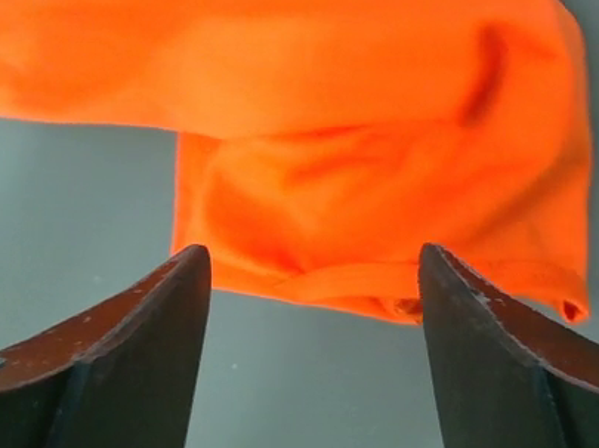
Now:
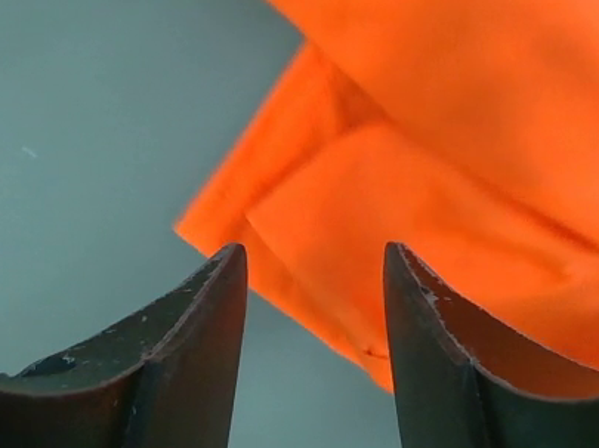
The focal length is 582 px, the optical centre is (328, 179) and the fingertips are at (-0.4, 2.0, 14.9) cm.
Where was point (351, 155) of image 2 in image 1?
[214, 172]
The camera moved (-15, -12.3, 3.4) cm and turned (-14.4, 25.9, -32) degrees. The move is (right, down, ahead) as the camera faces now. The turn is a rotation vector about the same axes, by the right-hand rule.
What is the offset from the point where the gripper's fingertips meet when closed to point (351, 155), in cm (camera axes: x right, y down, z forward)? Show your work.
In image 1: (214, 172)
Lens distortion: small
With the camera's turn undone = (214, 172) rotated by (14.4, -25.9, 32) degrees = (-34, -155)
Shift in x = -34 - 351 = -385 px
Pixels from centre = -34 - 328 = -362 px
Depth = (focal length * move right - pixels from centre * move ahead) / shift = (582 * (-15) - (-362) * 3.4) / (-385) = (-8730 - (-1230.8)) / (-385) = -7499.2 / (-385) = 19.5 cm
Right of the camera = (x - centre x) * depth / focal length = (351 - 328) * 19.5 / 582 = 0.8 cm
Down from the camera = (y - centre y) * depth / focal length = (155 - 179) * 19.5 / 582 = -0.8 cm
Offset = (right, down, depth) - fingertips = (0.8, -0.8, 19.5) - (-0.4, 2.0, 14.9) = (1.2, -2.8, 4.6) cm
Would the fingertips close on that exact spot? no
